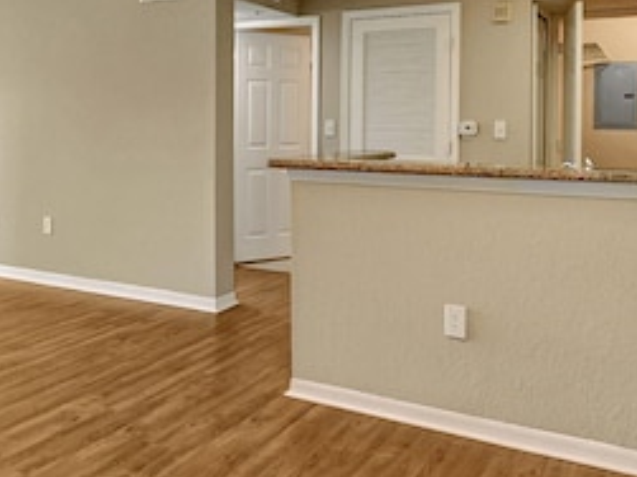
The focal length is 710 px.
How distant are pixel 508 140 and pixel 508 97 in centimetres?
31

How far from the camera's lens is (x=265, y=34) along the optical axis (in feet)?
20.7

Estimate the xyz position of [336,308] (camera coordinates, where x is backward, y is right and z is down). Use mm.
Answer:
(-3392, 64, 310)

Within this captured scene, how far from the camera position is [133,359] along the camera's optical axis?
3.90 metres

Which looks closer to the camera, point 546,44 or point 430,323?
point 430,323

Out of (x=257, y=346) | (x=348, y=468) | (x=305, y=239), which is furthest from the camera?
(x=257, y=346)

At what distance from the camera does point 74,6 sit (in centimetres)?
512

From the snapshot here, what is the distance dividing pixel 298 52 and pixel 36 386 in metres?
4.26

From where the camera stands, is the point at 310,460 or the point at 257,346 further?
the point at 257,346

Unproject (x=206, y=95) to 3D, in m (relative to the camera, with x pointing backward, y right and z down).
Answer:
(-4.71, -0.78, -0.99)

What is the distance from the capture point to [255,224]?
6619 mm

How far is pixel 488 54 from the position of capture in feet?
16.8

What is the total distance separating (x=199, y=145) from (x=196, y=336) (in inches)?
51.4

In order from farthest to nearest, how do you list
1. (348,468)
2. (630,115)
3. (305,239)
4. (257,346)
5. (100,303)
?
(630,115) → (100,303) → (257,346) → (305,239) → (348,468)

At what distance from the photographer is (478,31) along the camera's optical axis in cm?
513

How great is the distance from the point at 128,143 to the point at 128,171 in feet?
0.68

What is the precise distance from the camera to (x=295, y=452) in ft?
9.53

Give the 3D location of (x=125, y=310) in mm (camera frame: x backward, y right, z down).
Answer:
(-4888, -1360, 491)

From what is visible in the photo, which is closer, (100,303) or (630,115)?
(100,303)

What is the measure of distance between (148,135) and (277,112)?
72.0 inches

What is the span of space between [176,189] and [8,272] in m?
1.91

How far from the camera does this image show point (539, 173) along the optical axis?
2891 millimetres

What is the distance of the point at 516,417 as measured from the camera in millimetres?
3086
